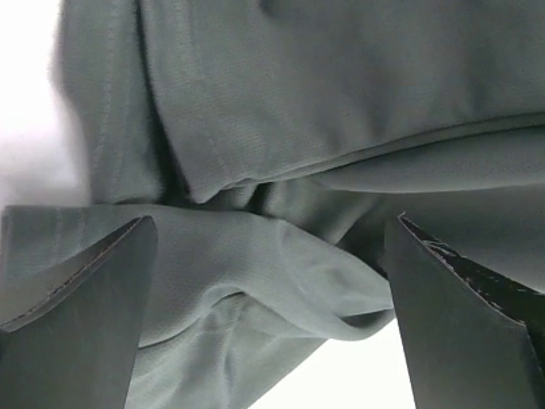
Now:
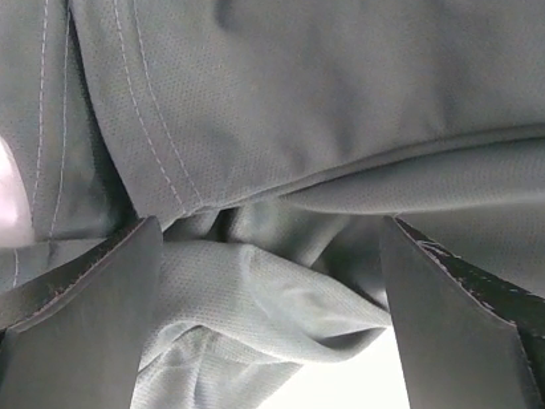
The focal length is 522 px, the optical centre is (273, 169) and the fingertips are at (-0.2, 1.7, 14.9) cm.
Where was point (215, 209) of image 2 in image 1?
[254, 183]
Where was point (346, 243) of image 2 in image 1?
[371, 224]
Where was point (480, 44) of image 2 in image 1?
[511, 35]
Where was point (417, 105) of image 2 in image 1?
[447, 91]
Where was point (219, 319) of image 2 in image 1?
[255, 287]
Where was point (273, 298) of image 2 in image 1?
[301, 272]
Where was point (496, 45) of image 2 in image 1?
[526, 37]
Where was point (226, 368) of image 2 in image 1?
[253, 339]
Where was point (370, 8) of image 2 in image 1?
[407, 0]
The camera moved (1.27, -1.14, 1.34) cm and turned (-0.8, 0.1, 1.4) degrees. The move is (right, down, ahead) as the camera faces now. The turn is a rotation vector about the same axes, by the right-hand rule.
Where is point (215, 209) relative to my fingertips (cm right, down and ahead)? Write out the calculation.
In image 1: (254, 183)
Lens distortion: small
Without the rotation = (254, 183) rotated by (0.8, -0.1, -1.4) degrees = (253, 176)
Shift in x = 253 - 215 = 38 px
Pixels from centre = 253 - 273 = -20 px
Depth = (focal length * move right - pixels from centre * move ahead) / shift = (522 * 1.27 - (-20) * 1.34) / 38 = (662.94 - (-26.8)) / 38 = 689.74 / 38 = 18.2 cm
Right of the camera = (x - centre x) * depth / focal length = (215 - 273) * 18.2 / 522 = -2.0 cm
Down from the camera = (y - centre y) * depth / focal length = (209 - 169) * 18.2 / 522 = 1.4 cm
Offset = (right, down, depth) - fingertips = (-2.0, 1.4, 18.2) - (-0.2, 1.7, 14.9) = (-1.8, -0.3, 3.3) cm
If I closed now, would that point be between the fingertips? no
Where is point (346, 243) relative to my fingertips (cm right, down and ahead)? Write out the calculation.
In image 1: (371, 224)
Lens distortion: small
Without the rotation = (371, 224) rotated by (0.8, -0.1, -1.4) degrees = (371, 214)
Shift in y = 214 - 243 = -29 px
Pixels from centre = 214 - 169 = 45 px
Depth = (focal length * move down - pixels from centre * move ahead) / shift = (522 * (-1.14) - 45 * 1.34) / (-29) = (-595.08 - 60.3) / (-29) = -655.38 / (-29) = 22.6 cm
Right of the camera = (x - centre x) * depth / focal length = (346 - 273) * 22.6 / 522 = 3.2 cm
Down from the camera = (y - centre y) * depth / focal length = (243 - 169) * 22.6 / 522 = 3.2 cm
Offset = (right, down, depth) - fingertips = (3.2, 3.2, 22.6) - (-0.2, 1.7, 14.9) = (3.4, 1.5, 7.7) cm
If I closed now, would that point be between the fingertips? no
